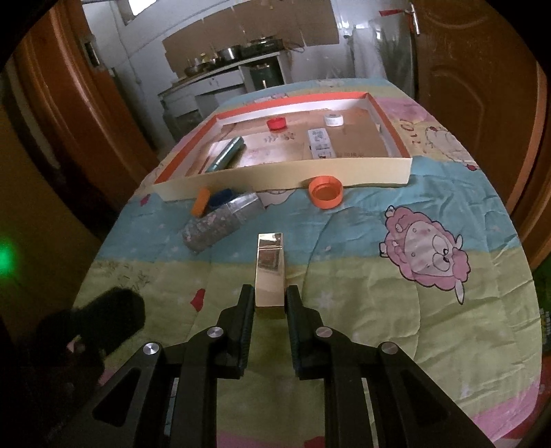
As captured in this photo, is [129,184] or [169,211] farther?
[129,184]

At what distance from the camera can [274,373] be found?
0.110 metres

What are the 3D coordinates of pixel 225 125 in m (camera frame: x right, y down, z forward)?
(-0.094, -0.224, 0.382)

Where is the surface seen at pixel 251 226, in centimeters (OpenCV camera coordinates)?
(-1.8, -0.9, 19.1)

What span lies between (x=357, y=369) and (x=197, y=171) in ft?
0.996

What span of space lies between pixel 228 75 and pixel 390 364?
1.873 meters

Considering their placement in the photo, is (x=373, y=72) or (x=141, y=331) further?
(x=373, y=72)

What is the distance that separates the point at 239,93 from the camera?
1662mm

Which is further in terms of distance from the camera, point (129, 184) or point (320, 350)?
point (129, 184)

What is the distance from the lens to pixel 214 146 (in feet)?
1.056

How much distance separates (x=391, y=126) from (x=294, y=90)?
39.9cm

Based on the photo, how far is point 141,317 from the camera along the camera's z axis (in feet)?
0.360

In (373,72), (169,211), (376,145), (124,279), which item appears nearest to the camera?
(124,279)

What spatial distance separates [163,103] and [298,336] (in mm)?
2284

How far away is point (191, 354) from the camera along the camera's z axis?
2.54 inches

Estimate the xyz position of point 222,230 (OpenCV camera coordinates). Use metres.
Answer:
(-0.044, -0.005, 0.186)

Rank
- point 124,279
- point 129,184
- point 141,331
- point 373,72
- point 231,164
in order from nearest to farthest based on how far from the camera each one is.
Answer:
point 141,331, point 124,279, point 231,164, point 129,184, point 373,72

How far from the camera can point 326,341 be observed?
2.89 inches

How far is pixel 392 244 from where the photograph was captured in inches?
5.55

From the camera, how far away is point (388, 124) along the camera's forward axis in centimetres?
20.3

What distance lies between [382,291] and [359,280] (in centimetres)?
1.8

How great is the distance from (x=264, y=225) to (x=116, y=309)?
136 millimetres

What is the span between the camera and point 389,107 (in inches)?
11.72
